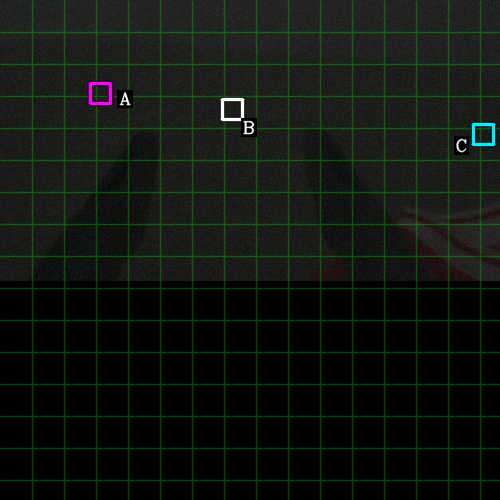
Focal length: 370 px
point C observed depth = 28.1 cm
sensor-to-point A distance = 30.3 cm
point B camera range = 29.1 cm
